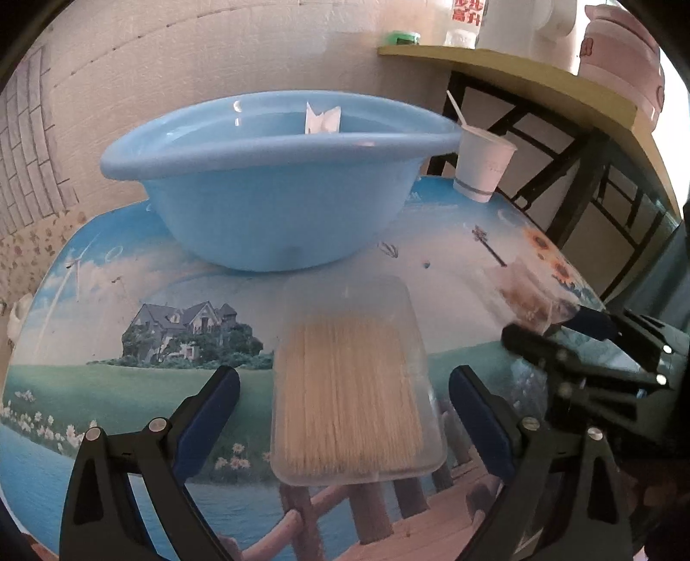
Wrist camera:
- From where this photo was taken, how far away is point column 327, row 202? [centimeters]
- roughly 11.2 centimeters
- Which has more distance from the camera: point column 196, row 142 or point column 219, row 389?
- point column 196, row 142
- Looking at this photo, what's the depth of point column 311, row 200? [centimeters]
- roughly 10.7 centimeters
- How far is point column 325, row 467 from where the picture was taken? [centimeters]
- roughly 9.0 centimeters
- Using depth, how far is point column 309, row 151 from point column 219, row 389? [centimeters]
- roughly 9.0 centimeters
